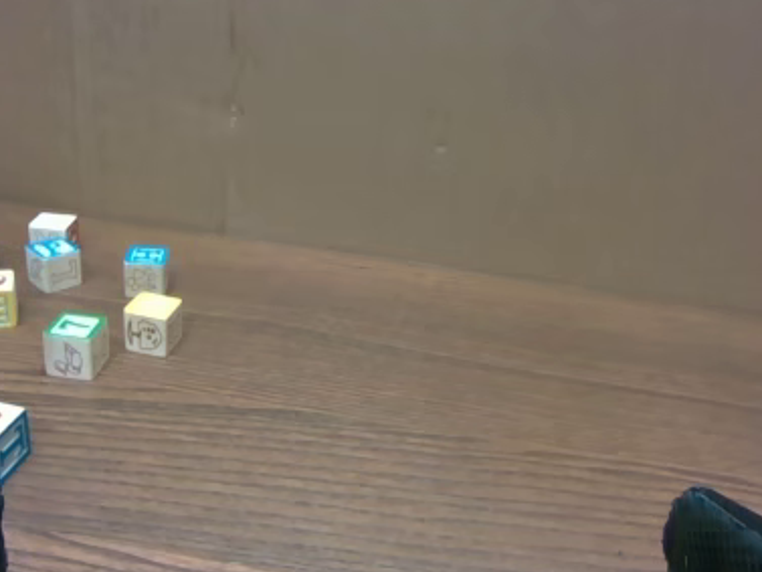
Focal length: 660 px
[request] Please work out how wide the cream cube seen at (x=51, y=253) is. Use centimeters.
[reply] 3.8 cm
